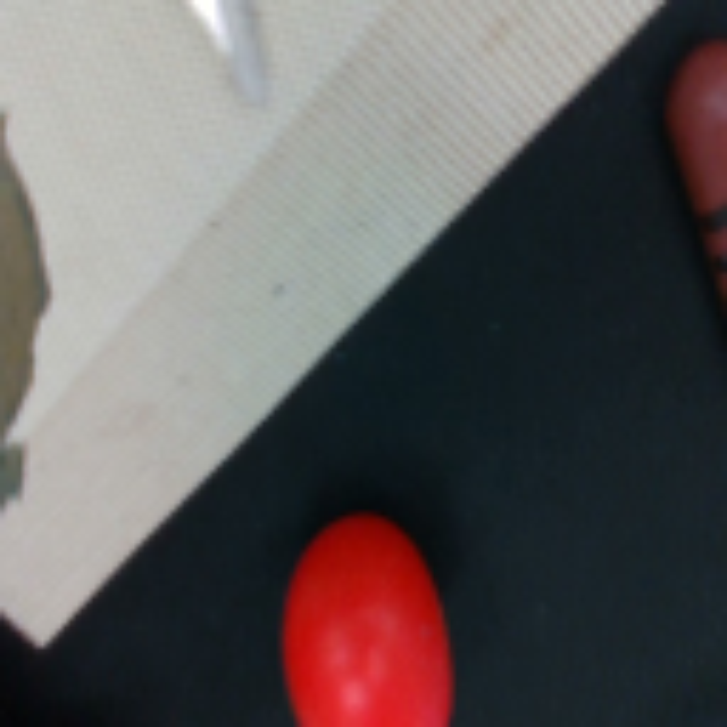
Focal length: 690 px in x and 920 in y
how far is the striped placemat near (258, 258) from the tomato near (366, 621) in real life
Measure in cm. 8.3
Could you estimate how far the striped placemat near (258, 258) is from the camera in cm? 18.5
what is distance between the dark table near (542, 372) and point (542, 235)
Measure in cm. 3.4
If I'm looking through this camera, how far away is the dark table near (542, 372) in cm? 21.5
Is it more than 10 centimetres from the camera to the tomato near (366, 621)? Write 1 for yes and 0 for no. 1
